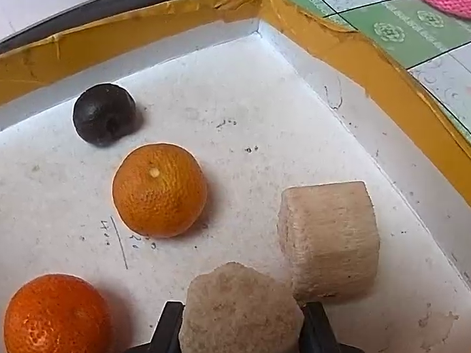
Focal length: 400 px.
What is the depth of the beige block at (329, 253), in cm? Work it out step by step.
Real size ≈ 3.4 cm
Edges: (323, 184), (334, 297)
Size in pixels = sqrt((334 - 323)^2 + (297 - 184)^2) = 114 px
Distance from the camera = focal length * real size / size in pixels = 400 * 3.4 / 114 = 11.9 cm
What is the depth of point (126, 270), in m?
0.14
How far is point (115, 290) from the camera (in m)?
0.13
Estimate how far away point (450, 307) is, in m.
0.13
